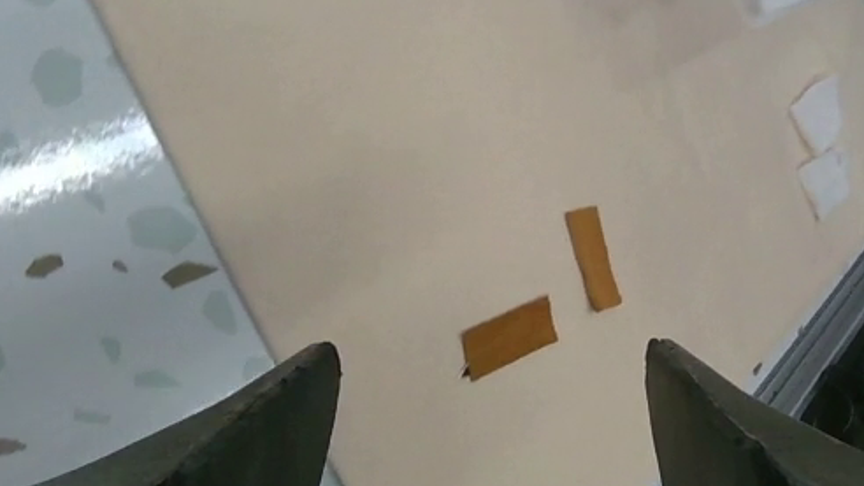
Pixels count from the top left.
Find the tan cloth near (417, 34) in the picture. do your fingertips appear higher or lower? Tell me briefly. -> The fingertips are lower in the picture.
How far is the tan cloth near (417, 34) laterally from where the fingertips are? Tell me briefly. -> Estimate: 4.2 cm left.
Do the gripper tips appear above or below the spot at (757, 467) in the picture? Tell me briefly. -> In the picture, the gripper tips are above the spot at (757, 467).
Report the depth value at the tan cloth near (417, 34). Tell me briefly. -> About 31.1 cm.
